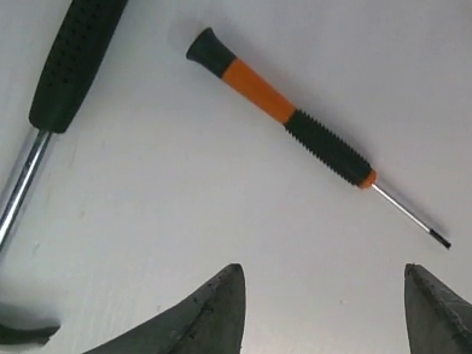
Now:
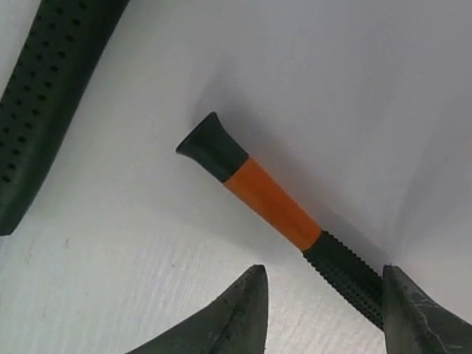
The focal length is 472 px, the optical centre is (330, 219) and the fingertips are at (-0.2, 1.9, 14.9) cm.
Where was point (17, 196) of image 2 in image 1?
[72, 95]
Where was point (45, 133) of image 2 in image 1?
[94, 44]
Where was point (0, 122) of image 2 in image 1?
[63, 37]
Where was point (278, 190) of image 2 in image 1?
[260, 79]
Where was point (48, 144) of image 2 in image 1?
[96, 53]
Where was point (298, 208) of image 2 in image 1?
[276, 92]
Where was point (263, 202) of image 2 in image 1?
[250, 90]
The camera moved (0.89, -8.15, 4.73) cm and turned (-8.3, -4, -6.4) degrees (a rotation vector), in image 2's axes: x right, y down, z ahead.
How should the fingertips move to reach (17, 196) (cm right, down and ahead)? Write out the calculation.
Same point in image 1: (72, 95)
Lens distortion: small
Corrected for the turn = (72, 95) rotated by (8.3, 4, 6.4) degrees = (120, -3)
Shift in y = -3 - 196 = -199 px
Pixels from centre = -3 - 219 = -222 px
Depth = (focal length × move down - pixels from centre × move ahead) / shift = (472 × (-8.15) - (-222) × 4.73) / (-199) = (-3846.8 - (-1050.06)) / (-199) = -2796.74 / (-199) = 14.1 cm
Right of the camera ≈ -9.5 cm
Down from the camera ≈ -0.7 cm
Offset = (right, down, depth) - fingertips = (-9.5, -0.7, 14.1) - (-0.2, 1.9, 14.9) = (-9.3, -2.6, -0.8) cm
Between the fingers? no
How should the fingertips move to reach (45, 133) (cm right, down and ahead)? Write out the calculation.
Same point in image 1: (94, 44)
Lens distortion: small
Corrected for the turn = (94, 44) rotated by (8.3, 4, 6.4) degrees = (144, -57)
Shift in y = -57 - 133 = -190 px
Pixels from centre = -57 - 219 = -276 px
Depth = (focal length × move down - pixels from centre × move ahead) / shift = (472 × (-8.15) - (-276) × 4.73) / (-190) = (-3846.8 - (-1305.48)) / (-190) = -2541.32 / (-190) = 13.4 cm
Right of the camera = (x - centre x) × depth / focal length = (45 - 330) × 13.4 / 472 = -8.1 cm
Down from the camera = (y - centre y) × depth / focal length = (133 - 219) × 13.4 / 472 = -2.4 cm
Offset = (right, down, depth) - fingertips = (-8.1, -2.4, 13.4) - (-0.2, 1.9, 14.9) = (-7.9, -4.3, -1.5) cm
Between the fingers? no
